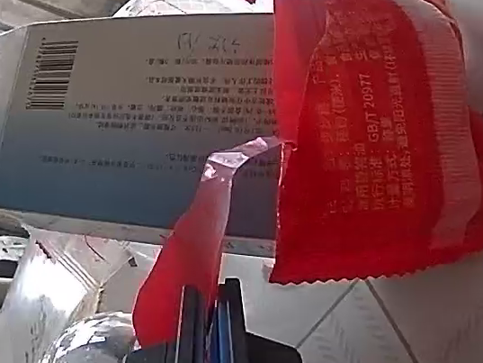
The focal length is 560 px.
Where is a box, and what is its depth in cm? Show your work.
Position in the image: (93, 131)
Endpoints: (113, 18), (114, 237)
Size in pixels = sqrt((114 - 113)**2 + (237 - 18)**2) = 219 px
Real size ~ 7.3 cm
Distance from the camera = focal length * real size / size in pixels = 560 * 7.3 / 219 = 18.7 cm
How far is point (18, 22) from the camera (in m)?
2.268
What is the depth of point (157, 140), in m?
0.166
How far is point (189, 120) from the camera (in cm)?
16.4
